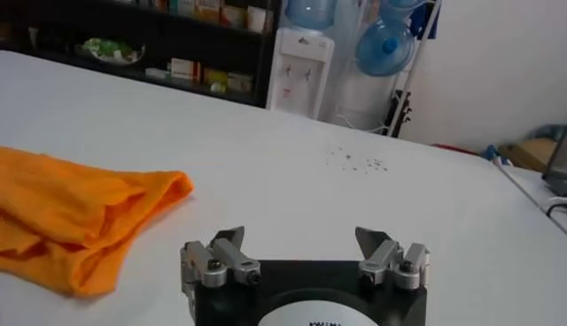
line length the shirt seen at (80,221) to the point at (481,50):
205.0 cm
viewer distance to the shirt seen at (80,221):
28.6 cm
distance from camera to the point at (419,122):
191.6 cm
